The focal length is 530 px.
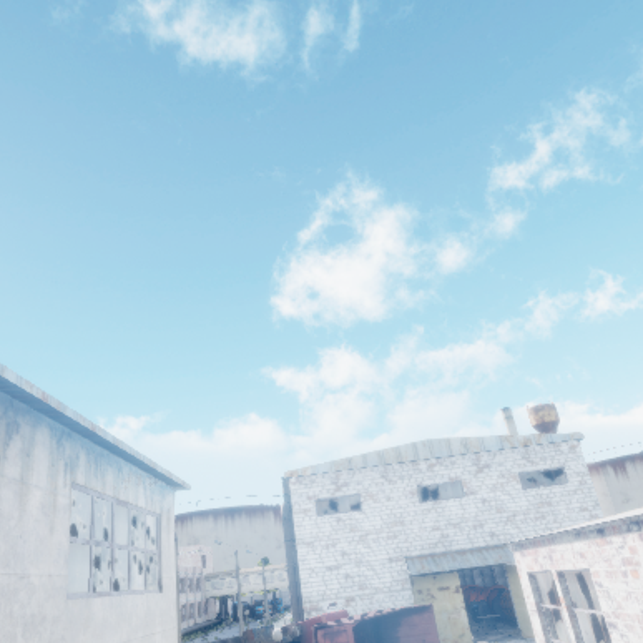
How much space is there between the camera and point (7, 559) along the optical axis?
294 inches

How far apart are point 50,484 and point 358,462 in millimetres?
26210

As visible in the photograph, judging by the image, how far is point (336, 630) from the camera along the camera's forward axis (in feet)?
60.1

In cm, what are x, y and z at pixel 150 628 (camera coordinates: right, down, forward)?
(-433, 781, 1264)

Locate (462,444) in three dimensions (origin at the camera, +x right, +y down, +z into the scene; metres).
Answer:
(8.92, 8.09, 33.88)

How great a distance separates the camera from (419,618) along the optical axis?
2359 centimetres

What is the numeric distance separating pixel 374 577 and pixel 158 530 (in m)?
20.1

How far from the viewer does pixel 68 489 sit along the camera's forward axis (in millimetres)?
9697

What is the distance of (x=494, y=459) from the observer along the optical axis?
33716 millimetres

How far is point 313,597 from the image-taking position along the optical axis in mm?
30262

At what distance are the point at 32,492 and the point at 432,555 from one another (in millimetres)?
27668

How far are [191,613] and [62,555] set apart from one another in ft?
249

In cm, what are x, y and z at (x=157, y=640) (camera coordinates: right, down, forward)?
(-428, 832, 1296)

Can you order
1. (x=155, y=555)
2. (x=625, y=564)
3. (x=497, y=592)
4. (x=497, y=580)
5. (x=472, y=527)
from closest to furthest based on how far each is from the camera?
1. (x=625, y=564)
2. (x=155, y=555)
3. (x=472, y=527)
4. (x=497, y=592)
5. (x=497, y=580)

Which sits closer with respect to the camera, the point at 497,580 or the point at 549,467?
the point at 549,467

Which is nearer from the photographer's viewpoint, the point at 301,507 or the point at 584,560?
the point at 584,560

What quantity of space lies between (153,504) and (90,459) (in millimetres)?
4205

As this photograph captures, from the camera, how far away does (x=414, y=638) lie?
915 inches

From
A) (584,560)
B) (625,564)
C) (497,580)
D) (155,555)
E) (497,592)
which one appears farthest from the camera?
(497,580)

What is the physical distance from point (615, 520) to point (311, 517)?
2594cm

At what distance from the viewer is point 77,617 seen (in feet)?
30.1

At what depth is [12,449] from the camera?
26.5 feet

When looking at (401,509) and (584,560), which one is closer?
(584,560)
